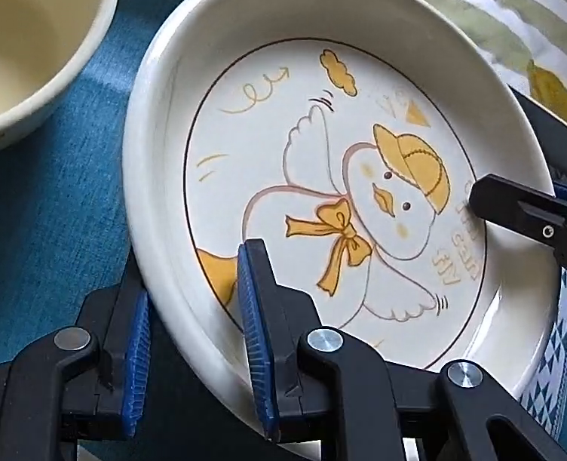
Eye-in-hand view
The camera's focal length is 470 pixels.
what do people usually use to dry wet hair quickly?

a hair dryer

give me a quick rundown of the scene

A round white dish with a cartoon bird printed inside sits at a tilt in the middle of the view, with black gripper parts along the bottom and at the right. Part of another pale, round-rimmed item is at the top left. There's blue material on the left and patterned material at the top right and lower right.

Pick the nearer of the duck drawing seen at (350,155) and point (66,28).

Point (66,28)

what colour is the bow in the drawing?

golden yellow-brown

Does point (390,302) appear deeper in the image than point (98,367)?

Yep

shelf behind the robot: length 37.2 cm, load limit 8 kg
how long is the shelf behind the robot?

37.2 cm

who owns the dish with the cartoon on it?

can't tell from the photo

